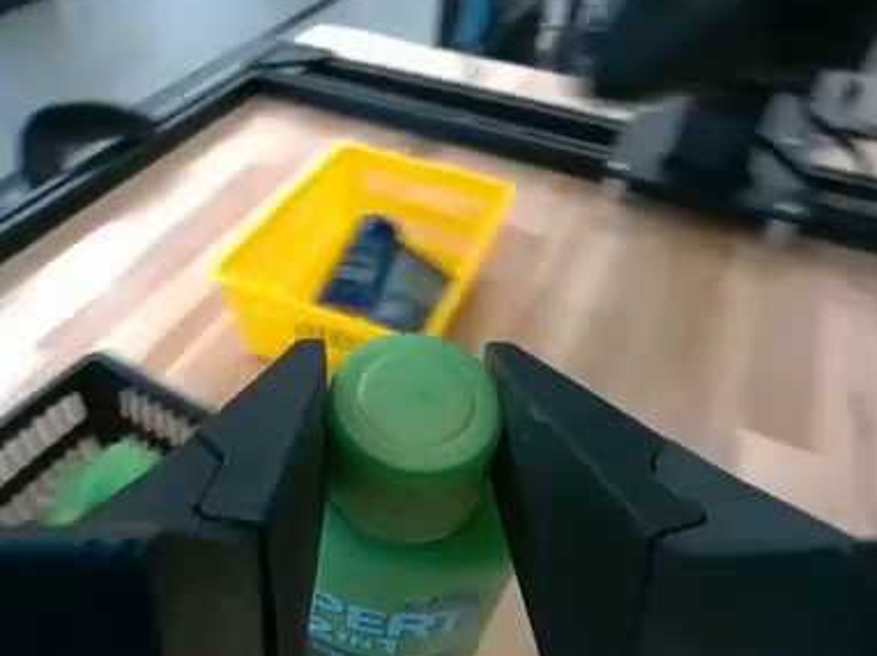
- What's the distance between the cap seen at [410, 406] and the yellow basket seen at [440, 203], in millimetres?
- 372 mm
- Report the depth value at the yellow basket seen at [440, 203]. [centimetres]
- 45.4 cm
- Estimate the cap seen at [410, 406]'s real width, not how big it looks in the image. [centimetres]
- 2.0 cm
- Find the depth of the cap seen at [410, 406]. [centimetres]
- 9.0 cm
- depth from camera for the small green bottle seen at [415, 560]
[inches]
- 3.6 in
